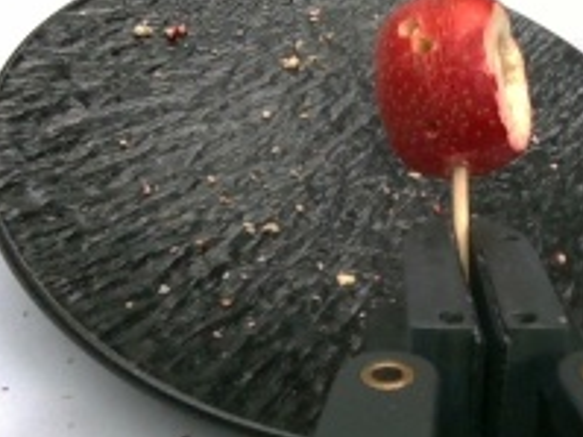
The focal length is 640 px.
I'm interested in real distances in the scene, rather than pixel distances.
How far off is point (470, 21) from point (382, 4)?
0.172 m

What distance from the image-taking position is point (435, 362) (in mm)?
76

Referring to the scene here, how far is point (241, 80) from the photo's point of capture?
217 millimetres

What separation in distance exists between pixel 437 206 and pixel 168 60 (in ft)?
0.324

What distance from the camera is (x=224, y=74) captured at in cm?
21.7

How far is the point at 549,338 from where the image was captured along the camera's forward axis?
7.2 centimetres

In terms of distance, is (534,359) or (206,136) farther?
(206,136)

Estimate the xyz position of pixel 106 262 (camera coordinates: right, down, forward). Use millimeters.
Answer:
(-41, 10, 152)

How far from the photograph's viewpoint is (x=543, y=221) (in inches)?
7.40

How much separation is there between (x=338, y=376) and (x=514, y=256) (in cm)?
3.6

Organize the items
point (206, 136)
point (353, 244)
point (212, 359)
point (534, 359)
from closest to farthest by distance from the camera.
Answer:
point (534, 359) → point (212, 359) → point (353, 244) → point (206, 136)

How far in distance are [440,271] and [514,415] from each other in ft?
0.077

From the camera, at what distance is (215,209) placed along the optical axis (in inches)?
6.93

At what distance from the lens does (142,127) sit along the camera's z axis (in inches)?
7.56

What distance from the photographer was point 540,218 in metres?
0.189

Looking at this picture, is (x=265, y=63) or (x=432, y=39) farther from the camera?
(x=265, y=63)

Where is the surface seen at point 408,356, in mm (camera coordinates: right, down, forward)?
(14, 16, 74)

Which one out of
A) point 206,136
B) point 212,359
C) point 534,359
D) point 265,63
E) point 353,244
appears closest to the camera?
point 534,359

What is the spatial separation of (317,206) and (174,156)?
4.3 centimetres

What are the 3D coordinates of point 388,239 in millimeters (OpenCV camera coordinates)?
(28, 6, 178)

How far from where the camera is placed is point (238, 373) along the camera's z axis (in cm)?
13.4

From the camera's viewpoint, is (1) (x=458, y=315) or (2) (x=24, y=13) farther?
(2) (x=24, y=13)

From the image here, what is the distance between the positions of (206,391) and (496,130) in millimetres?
75
